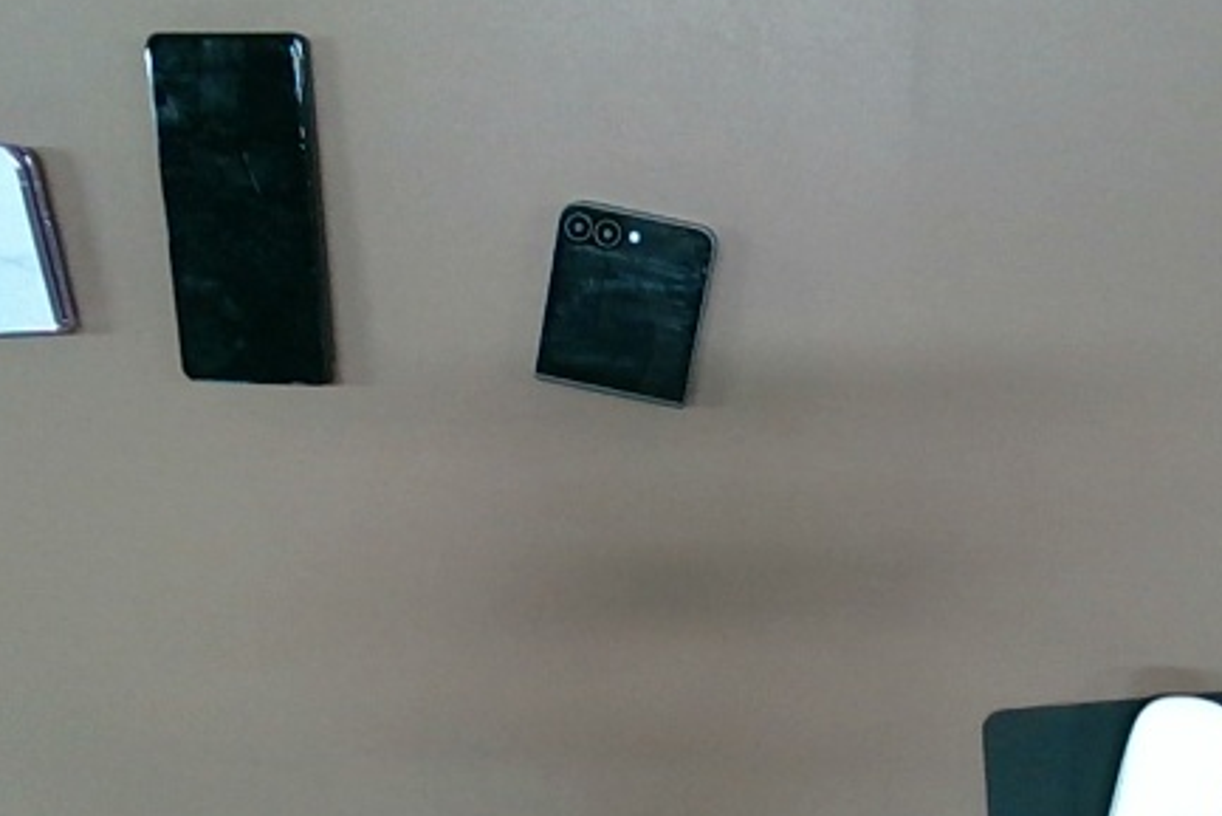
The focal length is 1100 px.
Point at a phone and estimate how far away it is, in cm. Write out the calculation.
Pixel: (232, 94)
Edges: (226, 35), (254, 381)
Size in the image = sqrt((254 - 226)^2 + (381 - 35)^2) = 347 px
True size ≈ 15.7 cm
Distance from the camera = focal length * true size / size in the image = 1100 * 15.7 / 347 = 49.8 cm
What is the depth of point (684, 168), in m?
0.492
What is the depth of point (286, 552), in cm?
56.0
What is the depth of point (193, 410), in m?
0.541
